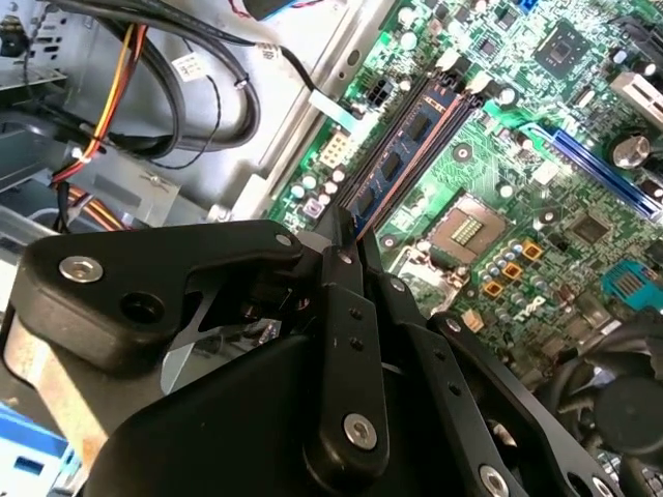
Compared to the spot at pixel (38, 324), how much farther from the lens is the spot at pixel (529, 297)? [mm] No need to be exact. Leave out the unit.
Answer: 234
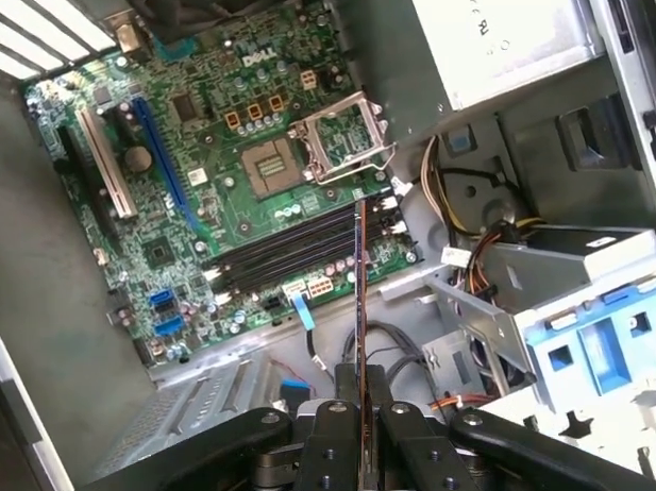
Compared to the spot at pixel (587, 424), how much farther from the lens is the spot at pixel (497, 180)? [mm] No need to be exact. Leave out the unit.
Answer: 142
